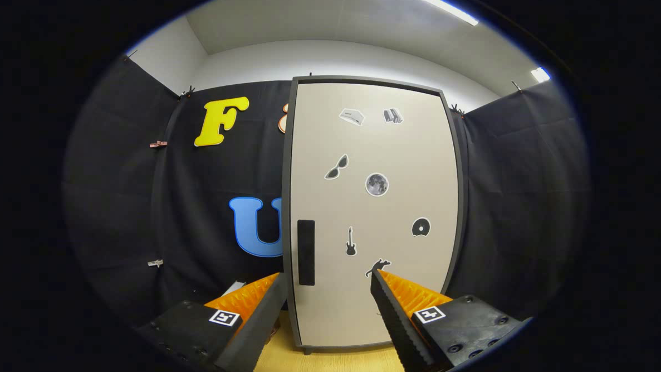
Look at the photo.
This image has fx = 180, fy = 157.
I need the depth offset of the spot at (448, 291) relative to the spot at (409, 275), please. Use m.
=> about 0.615 m
Check whether the distance from the camera to the cabinet door located at (368, 155) exceeds 0.7 m.
=> no
When you look at this photo, can you tell me which of the two, the spot at (283, 70) or the spot at (290, 299), is positioned farther away from the camera that took it?
=> the spot at (283, 70)
From where this photo was taken, how far away is the spot at (373, 172) (m)?
=> about 0.332 m
which one is more distant the spot at (419, 196) or the spot at (254, 172)
=> the spot at (254, 172)
how far the cabinet door located at (368, 155) from the spot at (283, 70)
Use m.
=> about 1.032 m
